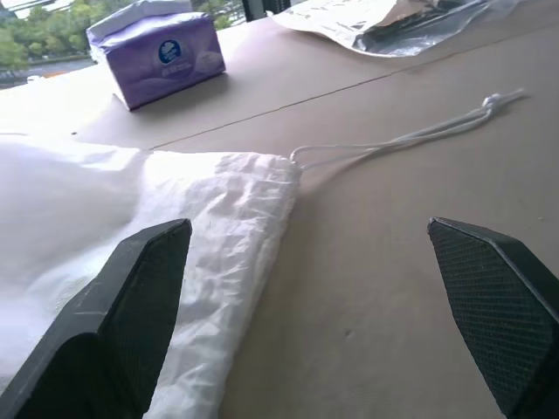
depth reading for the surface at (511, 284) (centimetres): 7
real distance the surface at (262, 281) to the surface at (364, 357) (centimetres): 5
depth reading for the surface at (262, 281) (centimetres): 14
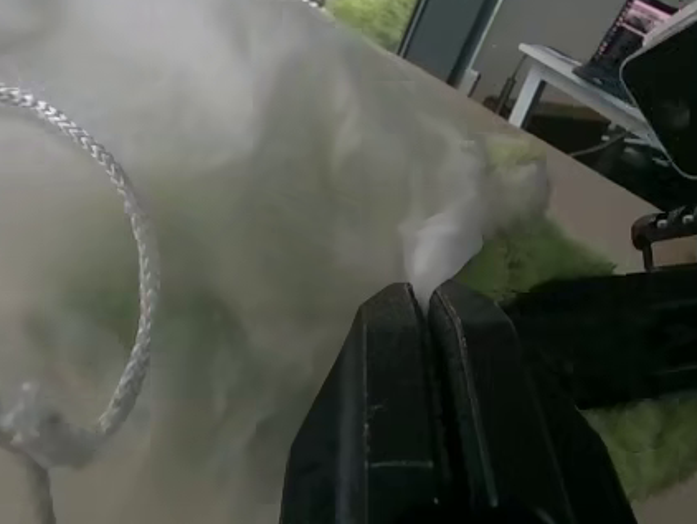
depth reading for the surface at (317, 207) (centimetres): 10
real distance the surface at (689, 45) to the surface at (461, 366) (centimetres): 11
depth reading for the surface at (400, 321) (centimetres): 8
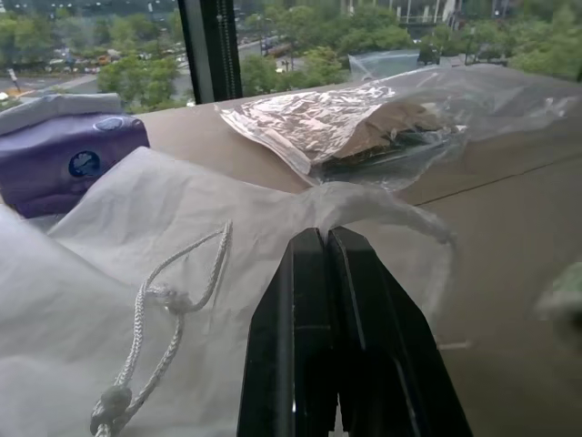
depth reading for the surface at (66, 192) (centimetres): 31
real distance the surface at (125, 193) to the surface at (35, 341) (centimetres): 12
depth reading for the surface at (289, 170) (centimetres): 37
